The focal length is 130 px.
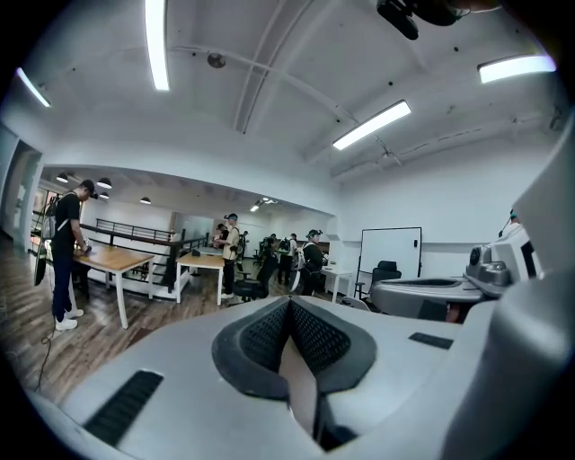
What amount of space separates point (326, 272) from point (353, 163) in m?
2.630

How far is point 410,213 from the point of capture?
6.651ft

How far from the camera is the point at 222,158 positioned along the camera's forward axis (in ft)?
7.314

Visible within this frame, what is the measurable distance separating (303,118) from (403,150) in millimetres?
2063

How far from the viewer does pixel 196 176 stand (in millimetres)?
2009

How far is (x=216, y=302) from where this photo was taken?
2123 mm

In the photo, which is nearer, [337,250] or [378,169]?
[378,169]

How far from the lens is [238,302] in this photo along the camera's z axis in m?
2.291

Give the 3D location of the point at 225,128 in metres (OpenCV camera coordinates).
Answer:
(-1.276, -2.016, 2.215)

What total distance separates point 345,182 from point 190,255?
4.193m

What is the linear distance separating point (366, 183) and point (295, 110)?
2259 millimetres

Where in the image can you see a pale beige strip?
(299, 385)

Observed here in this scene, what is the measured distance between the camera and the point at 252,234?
5.321 metres

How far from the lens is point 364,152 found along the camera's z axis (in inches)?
94.94

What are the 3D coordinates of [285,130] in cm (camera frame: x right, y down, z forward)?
(-6.5, -197.9, 237.7)

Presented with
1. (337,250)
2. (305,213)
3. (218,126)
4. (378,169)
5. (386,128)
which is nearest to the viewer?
(386,128)

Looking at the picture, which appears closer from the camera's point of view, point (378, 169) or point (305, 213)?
point (378, 169)

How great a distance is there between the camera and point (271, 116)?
6.697 ft
